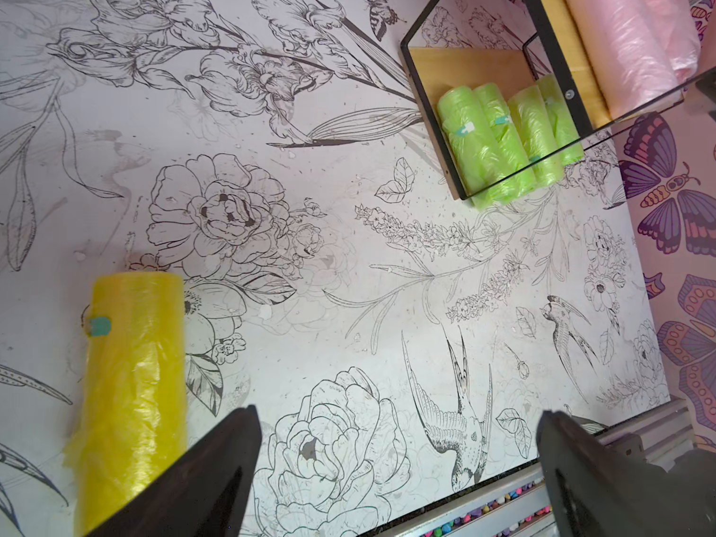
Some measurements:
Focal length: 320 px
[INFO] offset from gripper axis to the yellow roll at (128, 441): Left: 15.3 centimetres / down: 8.3 centimetres
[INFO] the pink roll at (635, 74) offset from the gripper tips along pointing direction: 23.3 centimetres
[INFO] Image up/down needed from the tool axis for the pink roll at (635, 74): Up
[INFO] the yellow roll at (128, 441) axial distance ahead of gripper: 5.1 centimetres
